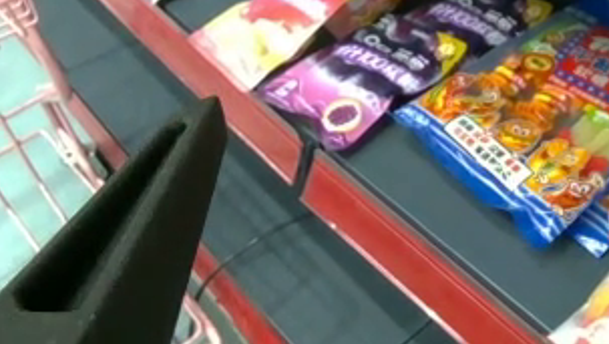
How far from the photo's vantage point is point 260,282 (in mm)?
942

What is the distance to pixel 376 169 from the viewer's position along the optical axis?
493 millimetres

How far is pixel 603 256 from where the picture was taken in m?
0.404

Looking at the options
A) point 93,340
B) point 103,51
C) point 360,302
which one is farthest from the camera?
point 103,51

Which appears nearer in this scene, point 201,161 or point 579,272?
point 201,161

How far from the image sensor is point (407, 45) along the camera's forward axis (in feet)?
1.883

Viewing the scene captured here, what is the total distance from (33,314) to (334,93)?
1.508 ft

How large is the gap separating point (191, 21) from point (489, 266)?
40.1cm

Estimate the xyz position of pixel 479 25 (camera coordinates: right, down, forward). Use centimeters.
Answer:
(15.6, -13.0, 56.8)

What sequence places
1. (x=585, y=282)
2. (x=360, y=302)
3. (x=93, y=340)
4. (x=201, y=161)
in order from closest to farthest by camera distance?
(x=93, y=340) < (x=201, y=161) < (x=585, y=282) < (x=360, y=302)

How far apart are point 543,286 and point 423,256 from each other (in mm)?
83

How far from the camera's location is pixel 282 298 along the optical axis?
0.919 meters

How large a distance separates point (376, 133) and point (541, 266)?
16.6 centimetres

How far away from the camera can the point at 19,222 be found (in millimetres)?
1176

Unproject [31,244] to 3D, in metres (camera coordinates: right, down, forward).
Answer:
(-0.427, 0.114, 1.173)

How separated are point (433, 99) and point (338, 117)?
0.076 m

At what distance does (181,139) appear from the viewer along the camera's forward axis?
114mm

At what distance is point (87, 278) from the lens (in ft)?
0.309

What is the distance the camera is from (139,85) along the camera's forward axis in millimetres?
1263

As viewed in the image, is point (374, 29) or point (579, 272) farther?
point (374, 29)

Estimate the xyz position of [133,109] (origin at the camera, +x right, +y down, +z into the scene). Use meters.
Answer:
(-0.286, -0.110, 1.226)

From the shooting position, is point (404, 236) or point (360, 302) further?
point (360, 302)
